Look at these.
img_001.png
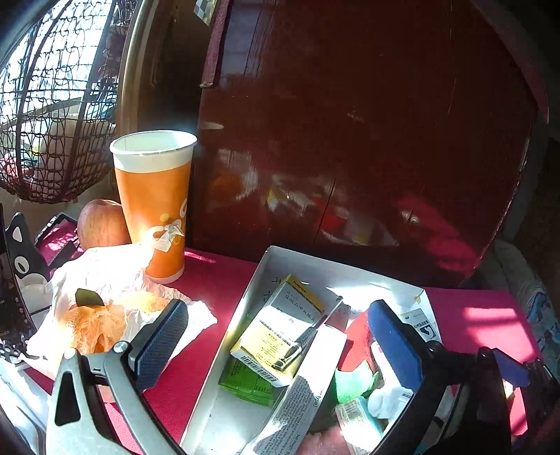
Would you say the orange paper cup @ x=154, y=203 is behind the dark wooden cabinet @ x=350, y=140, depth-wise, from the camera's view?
Nope
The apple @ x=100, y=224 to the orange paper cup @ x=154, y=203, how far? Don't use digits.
Eleven centimetres
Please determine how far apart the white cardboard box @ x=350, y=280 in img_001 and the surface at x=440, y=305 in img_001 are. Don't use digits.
Twenty-one centimetres
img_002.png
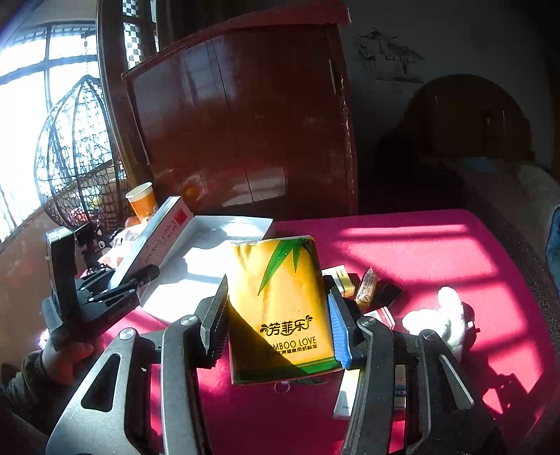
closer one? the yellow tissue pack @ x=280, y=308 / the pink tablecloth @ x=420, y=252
The yellow tissue pack
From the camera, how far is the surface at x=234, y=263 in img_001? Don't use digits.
Thirty centimetres
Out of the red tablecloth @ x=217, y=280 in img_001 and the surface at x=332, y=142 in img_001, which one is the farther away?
The red tablecloth @ x=217, y=280 in img_001
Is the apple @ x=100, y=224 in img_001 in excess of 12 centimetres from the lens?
Yep
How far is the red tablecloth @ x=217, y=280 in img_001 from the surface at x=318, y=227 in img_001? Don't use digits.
Fifteen centimetres
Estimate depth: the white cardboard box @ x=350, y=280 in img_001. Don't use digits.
Twenty-eight centimetres
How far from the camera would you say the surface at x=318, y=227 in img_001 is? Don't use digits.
Twenty-eight centimetres
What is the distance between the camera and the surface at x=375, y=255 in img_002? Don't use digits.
Thirty-eight centimetres
